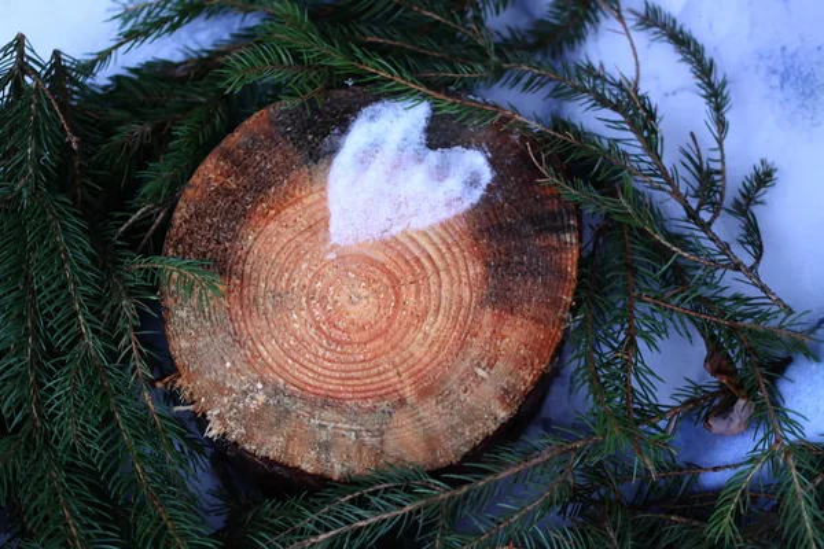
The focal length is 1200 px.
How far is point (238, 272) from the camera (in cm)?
64.4
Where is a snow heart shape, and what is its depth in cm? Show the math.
Location: (398, 176)
Endpoints: (328, 192), (484, 155)
Apparent size = sqrt((484 - 328)^2 + (192 - 155)^2) = 160 px
Physical size: about 8.5 cm
Depth = focal length * physical size / apparent size = 1200 * 8.5 / 160 = 63.8 cm
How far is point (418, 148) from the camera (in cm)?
64.3
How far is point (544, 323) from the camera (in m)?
0.634
